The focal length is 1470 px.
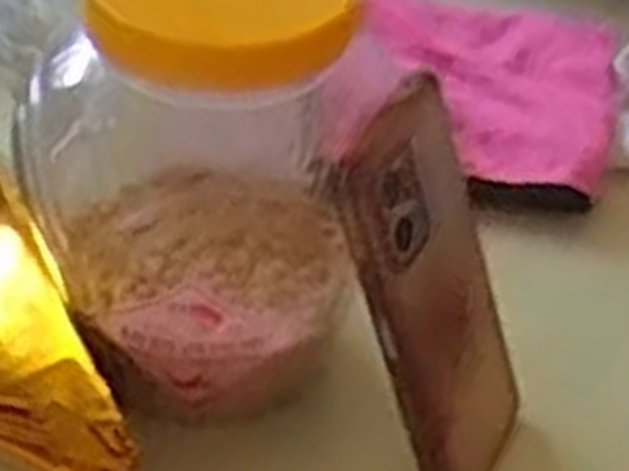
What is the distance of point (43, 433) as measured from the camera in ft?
1.847

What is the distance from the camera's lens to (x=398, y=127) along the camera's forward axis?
510 mm

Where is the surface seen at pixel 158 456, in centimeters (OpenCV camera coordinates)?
(-6.4, 9.0, 59.9)

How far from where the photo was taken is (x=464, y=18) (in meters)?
0.798

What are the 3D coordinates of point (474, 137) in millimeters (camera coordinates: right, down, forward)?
(78, -48, 729)

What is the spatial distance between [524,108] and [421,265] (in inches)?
9.66

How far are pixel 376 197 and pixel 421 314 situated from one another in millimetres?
53

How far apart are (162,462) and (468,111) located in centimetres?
24.7

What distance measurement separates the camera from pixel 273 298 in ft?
1.962

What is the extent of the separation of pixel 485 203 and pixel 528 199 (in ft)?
0.067

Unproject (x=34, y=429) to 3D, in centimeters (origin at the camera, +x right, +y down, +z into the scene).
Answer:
(-10.9, 7.5, 56.4)

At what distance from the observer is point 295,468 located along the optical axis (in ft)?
1.994

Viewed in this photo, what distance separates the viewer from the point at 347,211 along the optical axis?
1.660ft

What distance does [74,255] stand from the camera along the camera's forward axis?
21.46 inches

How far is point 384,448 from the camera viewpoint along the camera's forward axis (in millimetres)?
610

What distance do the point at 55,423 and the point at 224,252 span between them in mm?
98

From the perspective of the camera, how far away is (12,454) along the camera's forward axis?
22.51 inches

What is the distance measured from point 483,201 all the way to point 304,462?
0.172 meters
